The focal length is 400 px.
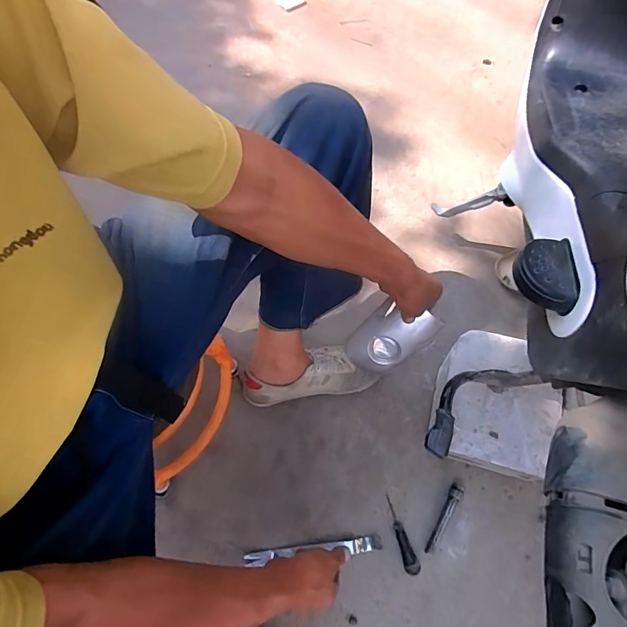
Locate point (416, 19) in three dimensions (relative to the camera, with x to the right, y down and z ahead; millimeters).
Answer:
(320, -917, 1236)

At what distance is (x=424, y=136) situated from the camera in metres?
1.066

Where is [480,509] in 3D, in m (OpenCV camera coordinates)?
(0.296, 0.347, 0.701)

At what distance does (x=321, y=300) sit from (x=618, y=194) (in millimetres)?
412

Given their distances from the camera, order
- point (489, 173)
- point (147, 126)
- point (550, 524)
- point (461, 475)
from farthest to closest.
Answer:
1. point (489, 173)
2. point (461, 475)
3. point (550, 524)
4. point (147, 126)

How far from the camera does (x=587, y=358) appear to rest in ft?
1.405

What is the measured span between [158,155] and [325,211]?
17.6 cm

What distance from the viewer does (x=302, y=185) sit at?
0.371 metres

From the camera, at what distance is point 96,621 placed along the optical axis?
0.285 metres

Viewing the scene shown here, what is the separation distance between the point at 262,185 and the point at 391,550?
630mm

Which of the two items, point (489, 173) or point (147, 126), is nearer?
point (147, 126)

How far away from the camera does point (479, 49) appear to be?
3.938 ft

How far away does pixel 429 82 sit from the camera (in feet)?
3.792

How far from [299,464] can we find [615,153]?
2.257 feet

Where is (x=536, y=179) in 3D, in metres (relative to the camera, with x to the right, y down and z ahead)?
(0.377, -0.227, 0.669)

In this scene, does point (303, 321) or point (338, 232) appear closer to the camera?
point (338, 232)

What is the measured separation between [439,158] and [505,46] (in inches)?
18.97

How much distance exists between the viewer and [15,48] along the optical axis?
19.9 cm

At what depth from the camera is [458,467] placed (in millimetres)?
727

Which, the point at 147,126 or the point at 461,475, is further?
the point at 461,475

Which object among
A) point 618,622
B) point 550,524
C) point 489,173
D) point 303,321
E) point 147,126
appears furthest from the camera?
point 489,173

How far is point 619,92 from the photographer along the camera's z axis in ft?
2.069

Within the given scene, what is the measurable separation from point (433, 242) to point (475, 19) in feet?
2.844
